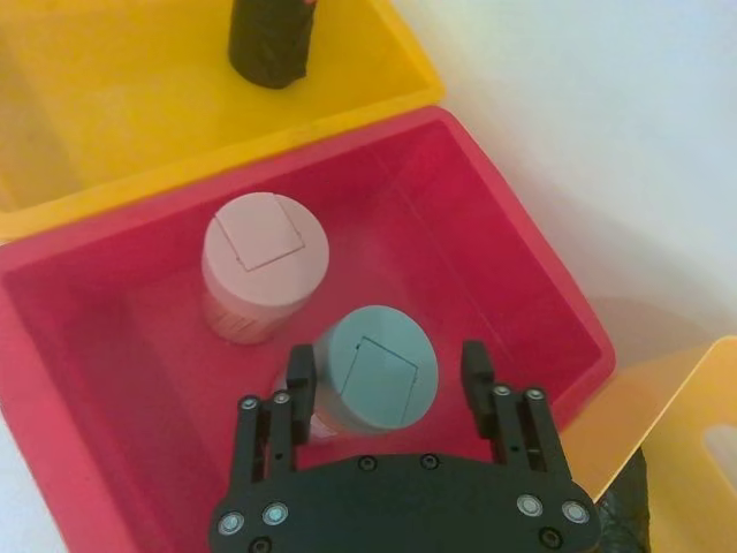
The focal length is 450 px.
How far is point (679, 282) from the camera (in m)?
0.259
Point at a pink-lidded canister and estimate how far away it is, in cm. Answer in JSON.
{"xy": [267, 250], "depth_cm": 18.0}
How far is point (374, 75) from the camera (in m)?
0.297
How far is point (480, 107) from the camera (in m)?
0.314
